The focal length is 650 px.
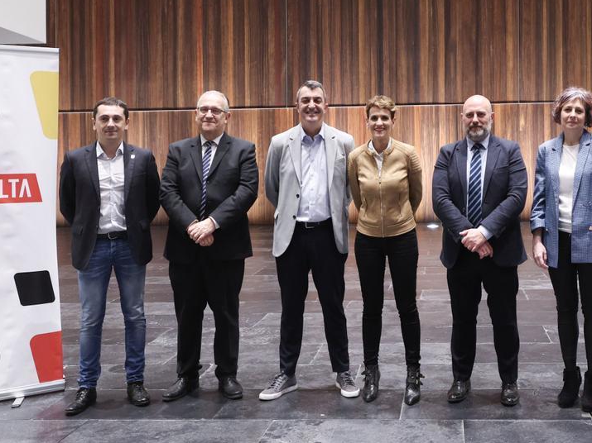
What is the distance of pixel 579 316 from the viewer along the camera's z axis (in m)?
4.41

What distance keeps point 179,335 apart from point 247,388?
1.38 feet

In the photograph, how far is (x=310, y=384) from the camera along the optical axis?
3.25 meters

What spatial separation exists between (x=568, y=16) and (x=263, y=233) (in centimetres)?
624

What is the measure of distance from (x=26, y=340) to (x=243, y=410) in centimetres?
111

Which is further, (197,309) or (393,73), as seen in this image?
(393,73)

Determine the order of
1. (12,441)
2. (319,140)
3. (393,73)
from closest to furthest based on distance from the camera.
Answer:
1. (12,441)
2. (319,140)
3. (393,73)

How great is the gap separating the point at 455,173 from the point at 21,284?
2.07m

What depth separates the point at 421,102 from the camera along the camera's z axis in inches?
434

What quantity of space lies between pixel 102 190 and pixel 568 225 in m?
2.07

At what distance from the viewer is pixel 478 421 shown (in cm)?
259

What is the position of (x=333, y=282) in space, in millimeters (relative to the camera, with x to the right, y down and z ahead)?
(178, 287, 3072)

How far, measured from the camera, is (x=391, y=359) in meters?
3.66

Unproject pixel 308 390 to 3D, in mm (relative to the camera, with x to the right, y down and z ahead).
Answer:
(62, 819, 3150)

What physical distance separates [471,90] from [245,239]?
8.62 m

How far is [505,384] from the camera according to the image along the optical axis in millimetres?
2818

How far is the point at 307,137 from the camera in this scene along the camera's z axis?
313 cm

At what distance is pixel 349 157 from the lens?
10.0 ft

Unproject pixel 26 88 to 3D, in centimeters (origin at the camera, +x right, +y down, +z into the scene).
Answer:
(-124, -62, 321)

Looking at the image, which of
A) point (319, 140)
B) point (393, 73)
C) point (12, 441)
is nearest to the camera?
point (12, 441)

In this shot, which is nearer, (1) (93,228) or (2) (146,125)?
(1) (93,228)

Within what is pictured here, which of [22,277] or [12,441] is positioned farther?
[22,277]

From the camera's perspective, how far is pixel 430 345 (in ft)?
12.9
